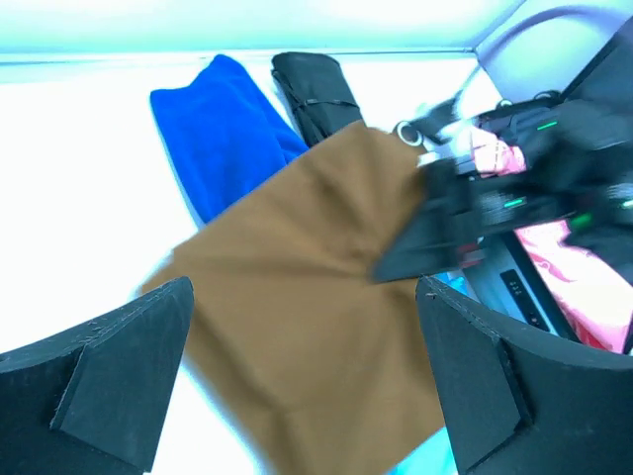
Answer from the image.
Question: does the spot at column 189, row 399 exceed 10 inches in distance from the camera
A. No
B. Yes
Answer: B

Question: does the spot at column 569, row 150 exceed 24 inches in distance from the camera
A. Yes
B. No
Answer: B

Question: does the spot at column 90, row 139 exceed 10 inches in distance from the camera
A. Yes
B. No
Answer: A

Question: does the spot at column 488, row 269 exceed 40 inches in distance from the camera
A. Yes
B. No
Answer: B

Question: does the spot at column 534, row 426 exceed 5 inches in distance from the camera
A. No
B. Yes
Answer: A

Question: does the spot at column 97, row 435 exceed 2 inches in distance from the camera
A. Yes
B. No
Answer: A

